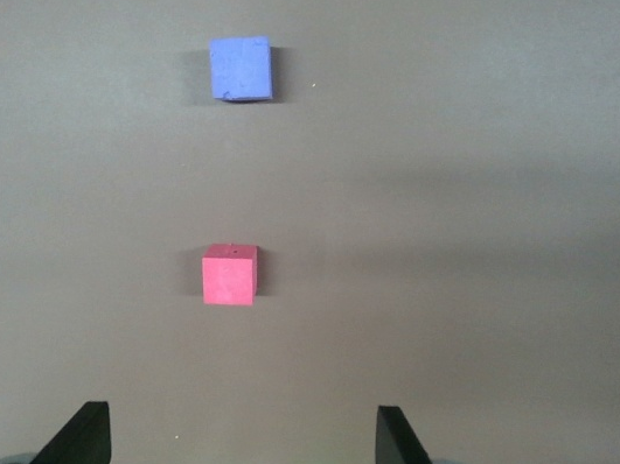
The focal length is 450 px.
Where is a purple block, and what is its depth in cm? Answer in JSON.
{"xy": [241, 67], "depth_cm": 46.9}
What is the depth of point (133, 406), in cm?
66.8
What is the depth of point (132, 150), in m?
0.558
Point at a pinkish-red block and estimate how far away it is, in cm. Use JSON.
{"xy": [229, 275], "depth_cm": 53.8}
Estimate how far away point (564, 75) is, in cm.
51.1
